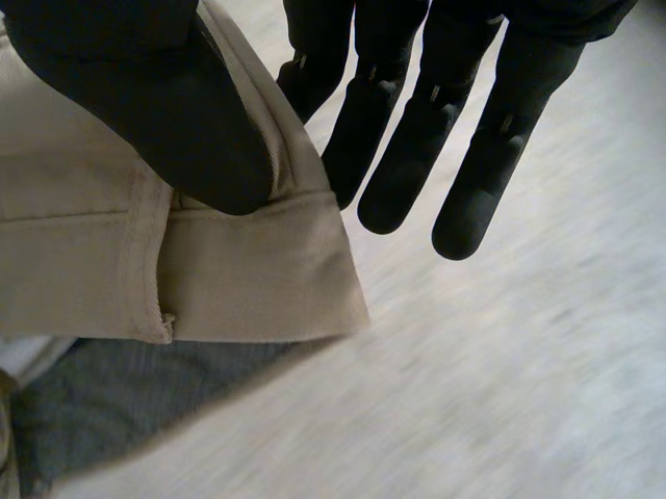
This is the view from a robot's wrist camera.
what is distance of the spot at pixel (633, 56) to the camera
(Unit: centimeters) Approx. 86.9 cm
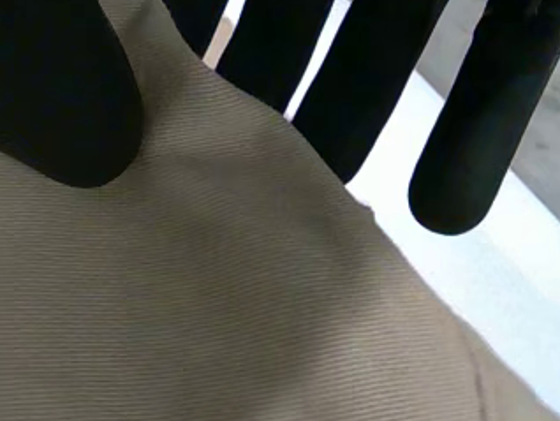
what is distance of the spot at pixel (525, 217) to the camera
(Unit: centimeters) Approx. 56.5 cm
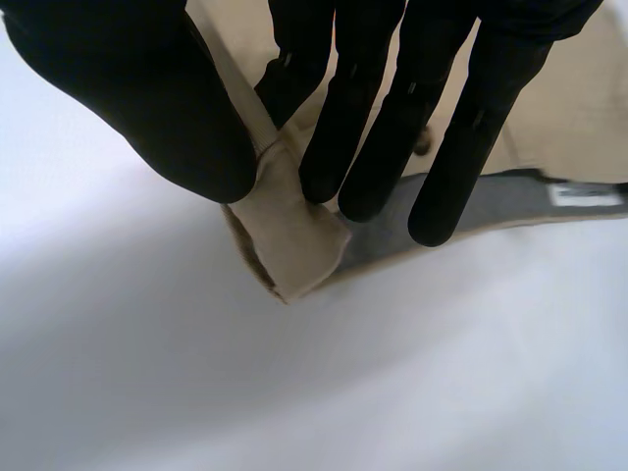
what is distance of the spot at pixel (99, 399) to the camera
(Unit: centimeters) Approx. 15.9 cm
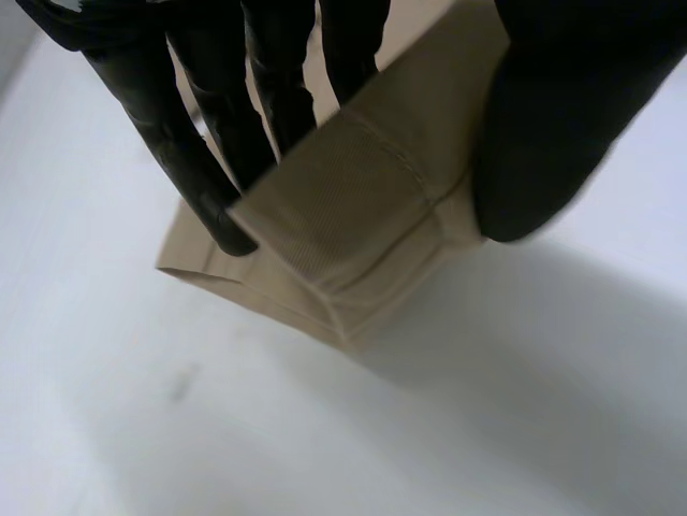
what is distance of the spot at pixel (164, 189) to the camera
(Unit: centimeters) Approx. 38.0 cm
